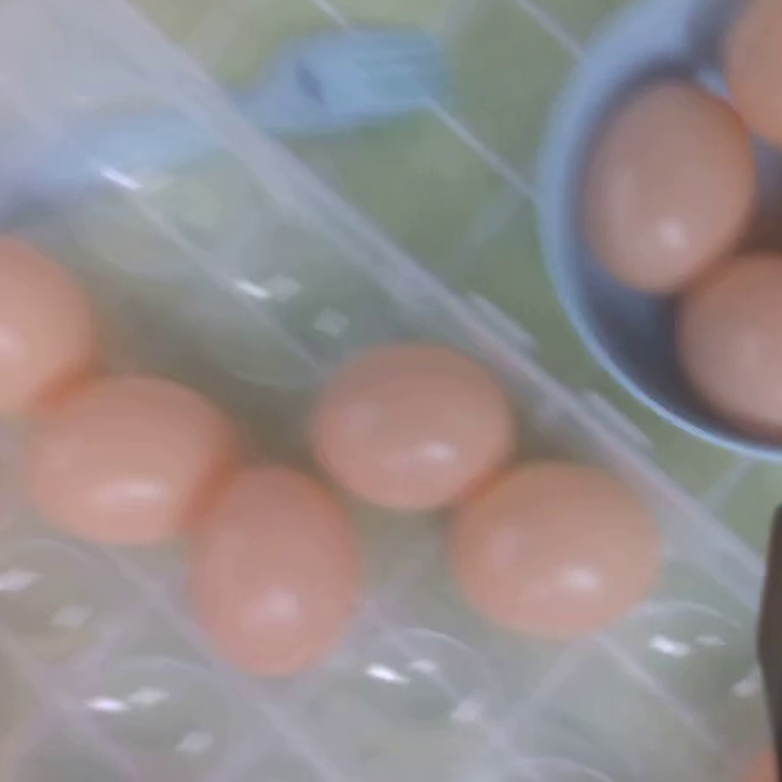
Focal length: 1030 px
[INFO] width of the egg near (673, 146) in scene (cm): 5
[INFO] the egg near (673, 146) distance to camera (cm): 28
